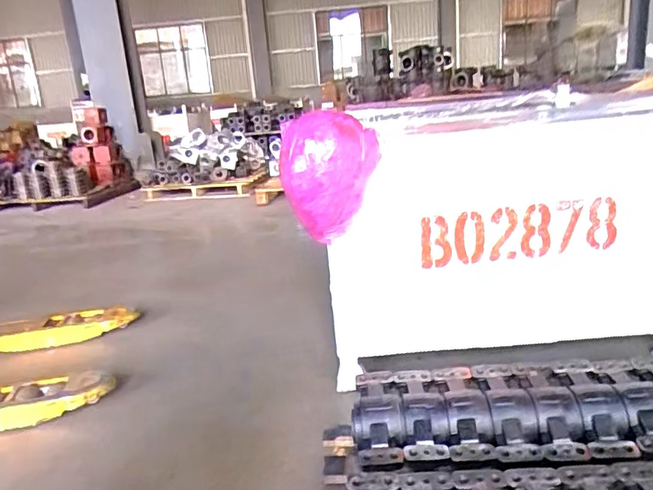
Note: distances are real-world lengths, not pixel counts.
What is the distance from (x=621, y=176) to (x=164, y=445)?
1353 millimetres

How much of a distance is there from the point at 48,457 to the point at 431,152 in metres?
1.24

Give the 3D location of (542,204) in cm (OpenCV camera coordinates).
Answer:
(55.5, -10.3, 134.2)

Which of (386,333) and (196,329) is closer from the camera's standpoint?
(386,333)

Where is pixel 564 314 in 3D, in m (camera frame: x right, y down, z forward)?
(0.655, 0.190, 1.430)

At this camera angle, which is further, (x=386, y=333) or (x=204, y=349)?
(x=204, y=349)

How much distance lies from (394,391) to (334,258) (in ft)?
1.38

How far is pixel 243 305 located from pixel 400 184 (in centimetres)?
115.8

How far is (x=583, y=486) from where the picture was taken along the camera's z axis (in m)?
0.79

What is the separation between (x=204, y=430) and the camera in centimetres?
143.9

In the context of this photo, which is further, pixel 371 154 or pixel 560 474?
pixel 371 154

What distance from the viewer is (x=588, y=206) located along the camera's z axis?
1330mm

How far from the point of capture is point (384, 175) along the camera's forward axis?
125.7cm

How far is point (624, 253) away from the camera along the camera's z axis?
137.1cm

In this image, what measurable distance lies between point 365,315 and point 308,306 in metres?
0.61

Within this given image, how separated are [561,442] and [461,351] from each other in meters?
0.53

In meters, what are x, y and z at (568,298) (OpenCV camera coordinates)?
(0.660, 0.146, 1.421)

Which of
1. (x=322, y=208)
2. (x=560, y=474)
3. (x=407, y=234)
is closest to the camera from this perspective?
(x=560, y=474)

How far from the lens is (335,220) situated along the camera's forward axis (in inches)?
49.00

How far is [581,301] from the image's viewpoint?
4.658 ft

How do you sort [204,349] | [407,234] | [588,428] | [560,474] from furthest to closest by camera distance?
[204,349], [407,234], [588,428], [560,474]

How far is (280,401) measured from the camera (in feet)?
5.10

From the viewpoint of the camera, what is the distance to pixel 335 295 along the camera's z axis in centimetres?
144.9
